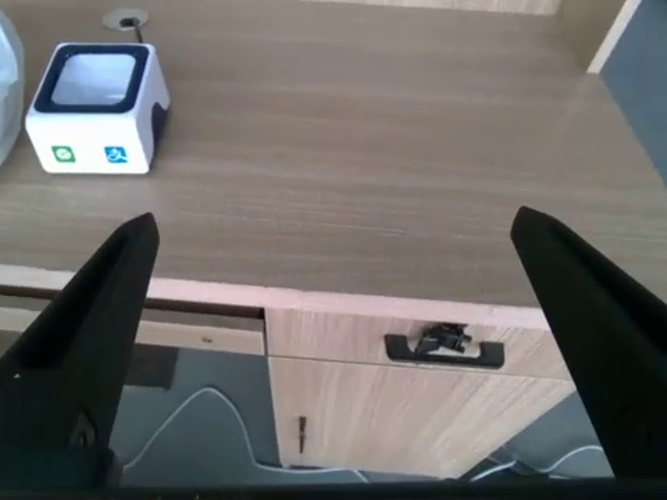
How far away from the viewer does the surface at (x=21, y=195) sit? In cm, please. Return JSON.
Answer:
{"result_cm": 37.2}
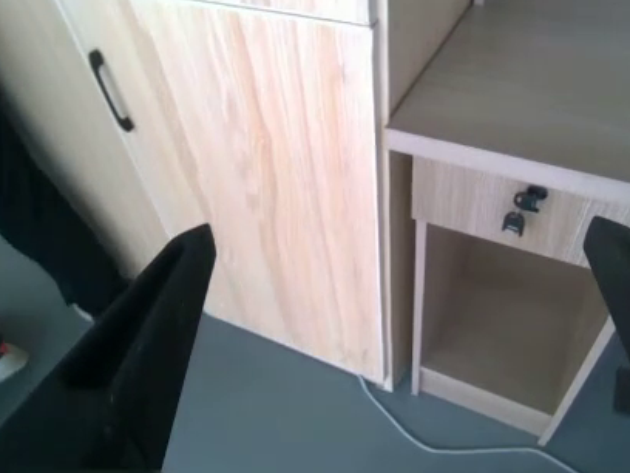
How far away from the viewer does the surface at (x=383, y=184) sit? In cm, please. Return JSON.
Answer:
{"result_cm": 64.5}
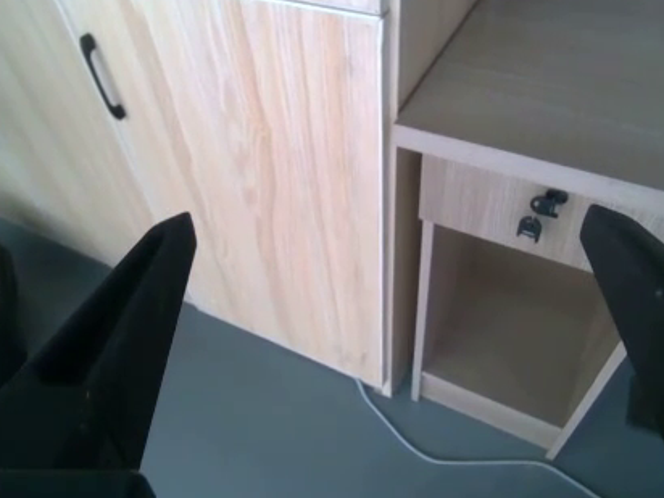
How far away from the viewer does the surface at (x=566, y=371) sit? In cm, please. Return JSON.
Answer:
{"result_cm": 95.6}
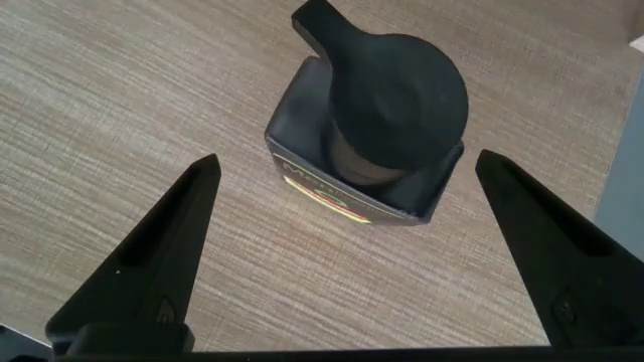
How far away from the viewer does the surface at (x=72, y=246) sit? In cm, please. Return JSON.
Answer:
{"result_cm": 19.1}
